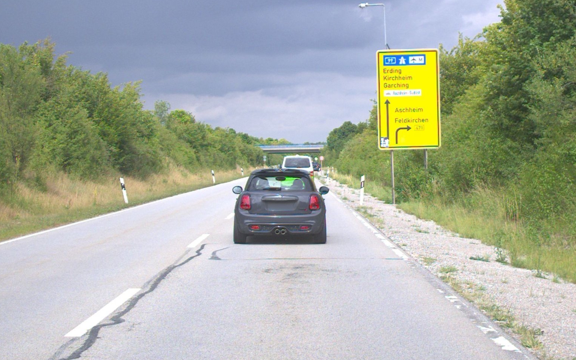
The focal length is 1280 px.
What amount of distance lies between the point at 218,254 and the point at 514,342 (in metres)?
10.4

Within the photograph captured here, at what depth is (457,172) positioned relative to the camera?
142 ft

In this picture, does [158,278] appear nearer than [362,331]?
No

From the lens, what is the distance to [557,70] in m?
33.4

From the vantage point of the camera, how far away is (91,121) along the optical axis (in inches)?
2457

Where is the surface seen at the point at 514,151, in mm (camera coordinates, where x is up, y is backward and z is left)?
(842, -37993, -6732)

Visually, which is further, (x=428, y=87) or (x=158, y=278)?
(x=428, y=87)

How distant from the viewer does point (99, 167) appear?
61.6 meters

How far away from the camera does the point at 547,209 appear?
29548mm

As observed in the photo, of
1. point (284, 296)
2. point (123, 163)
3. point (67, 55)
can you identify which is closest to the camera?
point (284, 296)

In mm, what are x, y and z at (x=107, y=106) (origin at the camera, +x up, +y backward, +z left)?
(4290, -75219, 10553)

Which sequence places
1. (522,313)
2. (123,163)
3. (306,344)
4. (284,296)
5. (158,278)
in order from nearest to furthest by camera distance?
(306,344)
(522,313)
(284,296)
(158,278)
(123,163)

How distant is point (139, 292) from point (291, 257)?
588cm

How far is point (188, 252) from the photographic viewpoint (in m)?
21.6

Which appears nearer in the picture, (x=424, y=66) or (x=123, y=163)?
(x=424, y=66)

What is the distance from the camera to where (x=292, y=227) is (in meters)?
22.7

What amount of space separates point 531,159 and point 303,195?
13.8 meters

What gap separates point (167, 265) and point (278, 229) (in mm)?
4123

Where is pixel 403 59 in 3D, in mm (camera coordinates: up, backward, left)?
(4636, -49389, -4433)

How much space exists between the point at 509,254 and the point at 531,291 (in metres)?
6.67

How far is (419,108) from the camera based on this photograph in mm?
49386

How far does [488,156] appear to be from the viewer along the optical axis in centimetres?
4187

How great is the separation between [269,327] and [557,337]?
2.61 m
